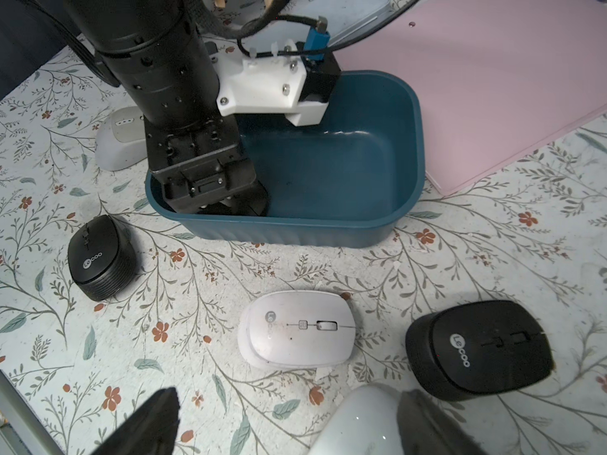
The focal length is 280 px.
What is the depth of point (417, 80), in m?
0.33
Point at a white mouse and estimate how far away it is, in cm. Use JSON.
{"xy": [296, 331], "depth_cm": 22.0}
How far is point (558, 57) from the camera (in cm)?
31.8
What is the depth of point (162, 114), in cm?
18.9
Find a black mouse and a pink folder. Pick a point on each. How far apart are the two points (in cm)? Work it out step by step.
Black mouse: pixel (476, 347), depth ≈ 19.4 cm
Pink folder: pixel (515, 70), depth ≈ 31.9 cm
Gap across the image ≈ 28.3 cm
Depth gap = 31.9 − 19.4 = 12.5 cm
Straight-line distance = √(gap across the image² + depth gap²) = √(28.3² + 12.5²) = 30.9 cm
